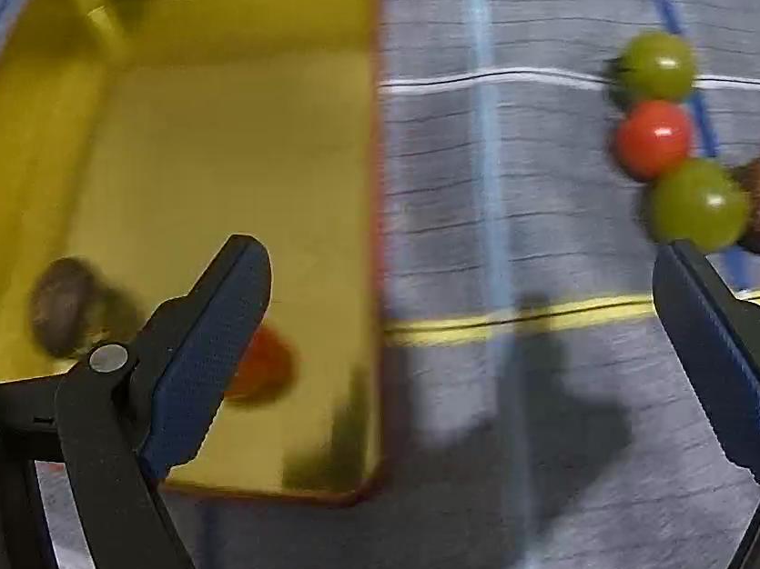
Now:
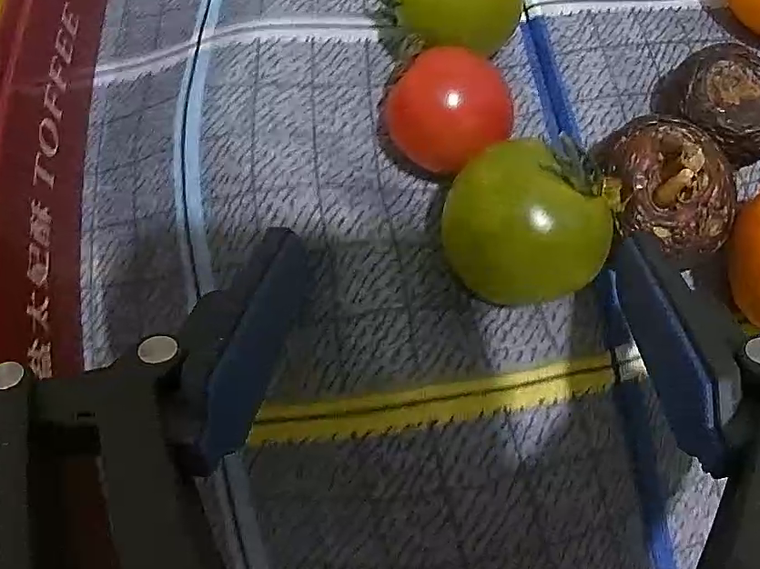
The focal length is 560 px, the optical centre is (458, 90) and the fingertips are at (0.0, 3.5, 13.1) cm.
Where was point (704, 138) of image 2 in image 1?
out of view
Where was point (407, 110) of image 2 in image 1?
[633, 136]
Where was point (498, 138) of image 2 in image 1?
[686, 158]
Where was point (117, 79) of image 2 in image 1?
[408, 91]
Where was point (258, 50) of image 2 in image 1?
[526, 87]
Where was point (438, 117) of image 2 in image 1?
[652, 142]
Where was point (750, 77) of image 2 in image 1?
out of view
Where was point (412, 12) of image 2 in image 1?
[636, 77]
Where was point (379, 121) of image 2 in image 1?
[608, 141]
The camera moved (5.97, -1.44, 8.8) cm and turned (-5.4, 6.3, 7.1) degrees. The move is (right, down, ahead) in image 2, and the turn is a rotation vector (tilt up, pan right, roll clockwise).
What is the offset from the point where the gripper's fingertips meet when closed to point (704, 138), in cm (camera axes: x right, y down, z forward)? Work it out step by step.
Match in image 1: out of view, so can't triangulate
Estimated depth: about 12.9 cm
Right of the camera: about 6.1 cm
Down from the camera: about 1.2 cm
Offset = (right, down, depth) - fingertips = (6.1, 1.2, 12.9) - (0.0, 3.5, 13.1) = (6.1, -2.3, -0.2) cm
Between the fingers? no
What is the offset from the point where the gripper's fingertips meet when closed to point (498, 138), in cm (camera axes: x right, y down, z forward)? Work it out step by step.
Match in image 1: (686, 158)
Lens distortion: too large to triangulate
Estimated depth: about 13.2 cm
Right of the camera = (x - centre x) * depth / focal length = (498 - 458) * 13.2 / 560 = 0.9 cm
Down from the camera = (y - centre y) * depth / focal length = (138 - 90) * 13.2 / 560 = 1.1 cm
Offset = (right, down, depth) - fingertips = (0.9, 1.1, 13.2) - (0.0, 3.5, 13.1) = (0.9, -2.4, 0.1) cm
Between the fingers? no
